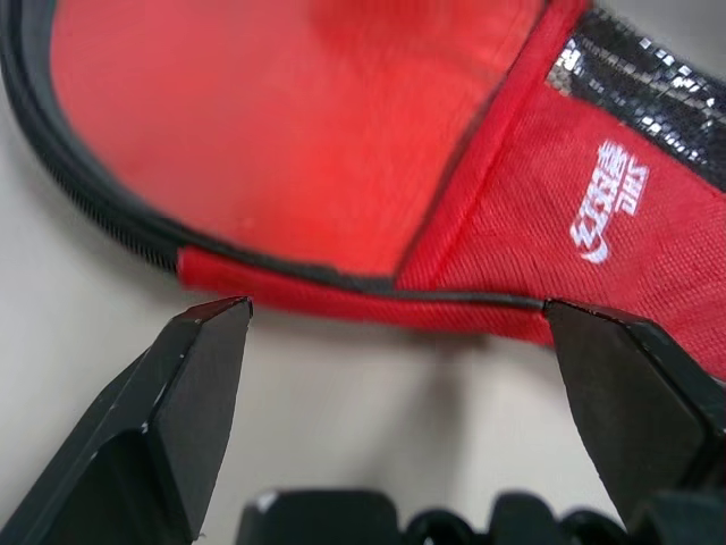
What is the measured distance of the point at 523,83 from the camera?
0.450 feet

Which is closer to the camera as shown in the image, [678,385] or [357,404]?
[678,385]

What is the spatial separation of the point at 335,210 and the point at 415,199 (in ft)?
0.072

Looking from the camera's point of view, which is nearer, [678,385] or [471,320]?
[678,385]

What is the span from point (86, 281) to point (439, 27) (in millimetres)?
129

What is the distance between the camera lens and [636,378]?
7.2 cm

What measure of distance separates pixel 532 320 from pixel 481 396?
2.8 cm

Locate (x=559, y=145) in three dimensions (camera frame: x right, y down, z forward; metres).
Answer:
(0.056, -0.037, 0.128)

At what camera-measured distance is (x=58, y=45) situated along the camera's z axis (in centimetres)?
12.2

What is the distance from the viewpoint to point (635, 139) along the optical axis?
13.6 cm

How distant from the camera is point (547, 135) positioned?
129mm

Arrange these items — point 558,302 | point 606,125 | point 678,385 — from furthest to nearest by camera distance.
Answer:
point 606,125
point 558,302
point 678,385

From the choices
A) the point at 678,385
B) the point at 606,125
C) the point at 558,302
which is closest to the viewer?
the point at 678,385

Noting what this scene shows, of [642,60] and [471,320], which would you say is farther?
[642,60]

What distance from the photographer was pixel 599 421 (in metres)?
0.082

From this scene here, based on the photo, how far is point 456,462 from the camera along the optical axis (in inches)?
4.45

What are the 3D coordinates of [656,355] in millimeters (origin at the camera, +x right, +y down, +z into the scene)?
(46, 13, 70)

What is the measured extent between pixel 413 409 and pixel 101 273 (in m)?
0.087

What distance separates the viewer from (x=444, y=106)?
0.445 ft

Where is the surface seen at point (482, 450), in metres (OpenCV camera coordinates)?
(0.031, 0.046, 0.115)

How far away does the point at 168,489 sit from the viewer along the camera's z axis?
0.211 feet

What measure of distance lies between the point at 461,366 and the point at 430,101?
0.261 feet

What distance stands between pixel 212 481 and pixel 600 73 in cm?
16.3
